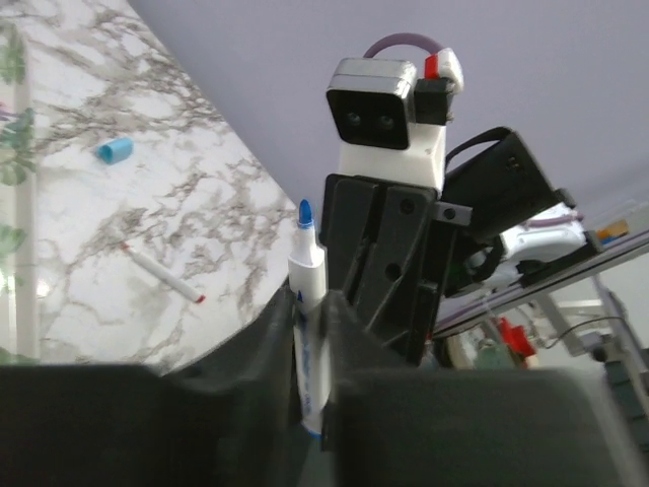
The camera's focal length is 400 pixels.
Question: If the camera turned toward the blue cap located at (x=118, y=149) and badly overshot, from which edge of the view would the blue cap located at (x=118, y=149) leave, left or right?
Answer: Right.

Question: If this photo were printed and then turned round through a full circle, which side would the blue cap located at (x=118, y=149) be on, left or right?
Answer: Left.

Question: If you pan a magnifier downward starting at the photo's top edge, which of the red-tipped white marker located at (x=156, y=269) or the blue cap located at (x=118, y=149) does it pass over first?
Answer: The blue cap.

